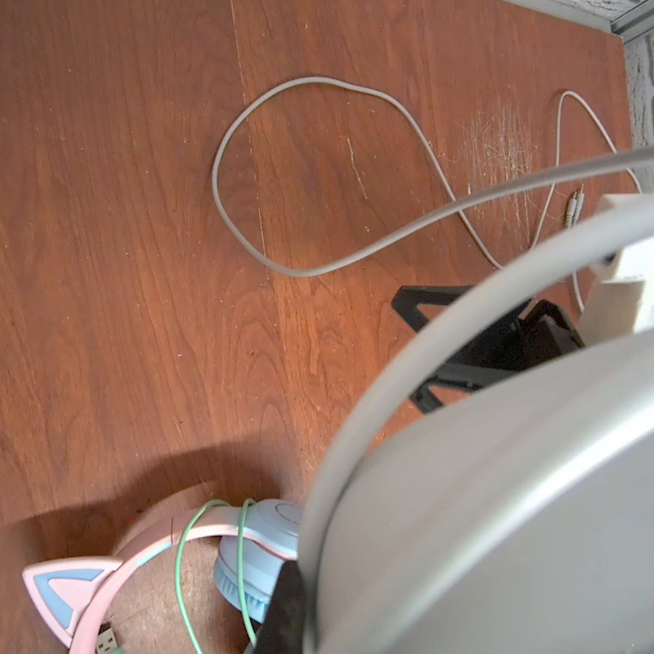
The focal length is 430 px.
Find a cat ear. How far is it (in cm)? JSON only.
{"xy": [65, 581], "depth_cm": 24.8}
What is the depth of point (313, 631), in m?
0.080
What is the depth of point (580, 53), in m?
0.558
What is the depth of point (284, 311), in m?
0.349
